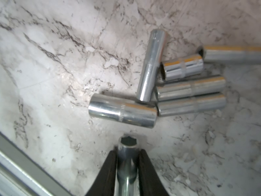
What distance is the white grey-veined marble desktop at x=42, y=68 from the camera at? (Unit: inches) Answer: 3.5
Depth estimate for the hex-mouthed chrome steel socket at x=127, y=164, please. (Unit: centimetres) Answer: 8.2
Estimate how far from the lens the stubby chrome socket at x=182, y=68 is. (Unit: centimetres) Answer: 7.6
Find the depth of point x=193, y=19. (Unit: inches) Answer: 3.2
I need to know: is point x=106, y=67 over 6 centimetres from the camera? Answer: Yes.
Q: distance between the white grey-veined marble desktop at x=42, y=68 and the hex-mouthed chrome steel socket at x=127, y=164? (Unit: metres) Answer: 0.100
